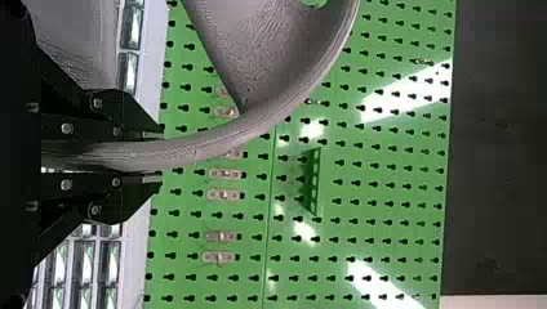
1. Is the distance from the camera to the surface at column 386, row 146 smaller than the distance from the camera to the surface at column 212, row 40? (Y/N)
N
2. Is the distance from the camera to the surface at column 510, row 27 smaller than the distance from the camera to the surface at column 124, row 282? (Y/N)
N
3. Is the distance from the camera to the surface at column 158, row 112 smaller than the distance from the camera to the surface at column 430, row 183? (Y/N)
Y
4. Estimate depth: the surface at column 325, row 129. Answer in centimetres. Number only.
71.6
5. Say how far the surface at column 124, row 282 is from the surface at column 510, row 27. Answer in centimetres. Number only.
128.5
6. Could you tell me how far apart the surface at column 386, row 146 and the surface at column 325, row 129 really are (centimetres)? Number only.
17.5
